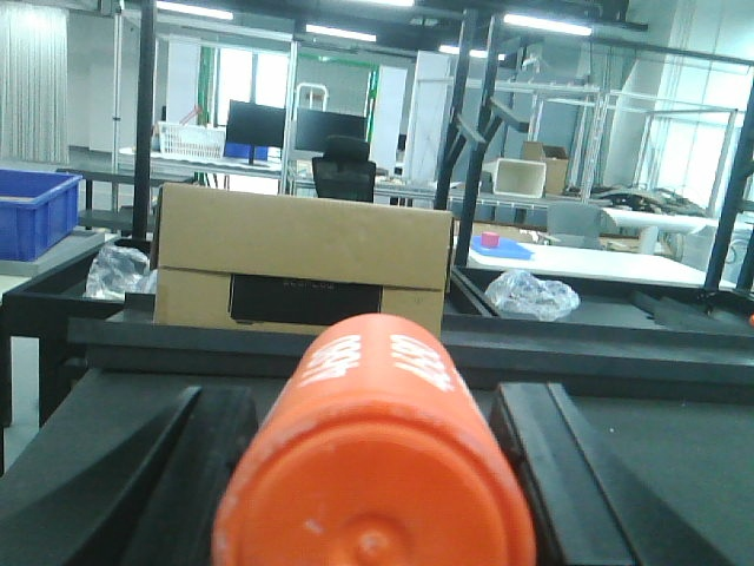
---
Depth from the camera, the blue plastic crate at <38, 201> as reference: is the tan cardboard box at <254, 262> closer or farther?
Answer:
Closer
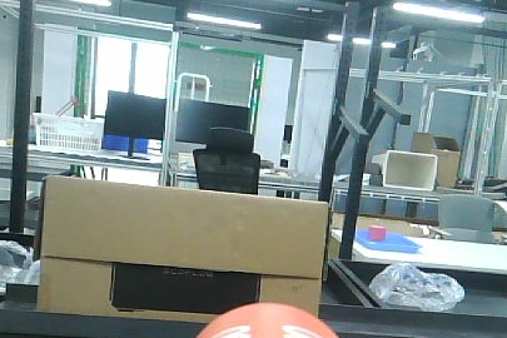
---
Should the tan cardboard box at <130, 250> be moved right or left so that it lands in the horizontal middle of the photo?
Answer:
Right
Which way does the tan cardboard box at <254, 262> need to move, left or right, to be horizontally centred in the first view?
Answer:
Right
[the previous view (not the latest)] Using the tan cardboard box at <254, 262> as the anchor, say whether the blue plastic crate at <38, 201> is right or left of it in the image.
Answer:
Left
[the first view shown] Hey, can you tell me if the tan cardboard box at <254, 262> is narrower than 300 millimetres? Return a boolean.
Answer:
True
